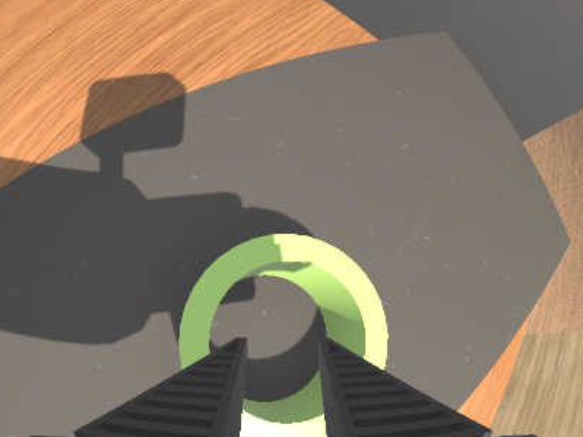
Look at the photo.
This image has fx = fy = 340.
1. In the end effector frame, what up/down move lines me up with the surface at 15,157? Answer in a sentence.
In the wrist camera image, the vertical offset of the surface at 15,157 from the gripper's pointing line is 7.2 cm up.
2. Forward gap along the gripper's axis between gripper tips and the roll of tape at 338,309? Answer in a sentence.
In the pointing direction, the distance still to close between the jaws and the roll of tape is 6.8 cm.
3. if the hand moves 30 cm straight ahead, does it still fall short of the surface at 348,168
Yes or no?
No
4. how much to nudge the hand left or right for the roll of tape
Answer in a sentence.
Measured left/right from the fingertips, the roll of tape sits 3.0 cm to the right.
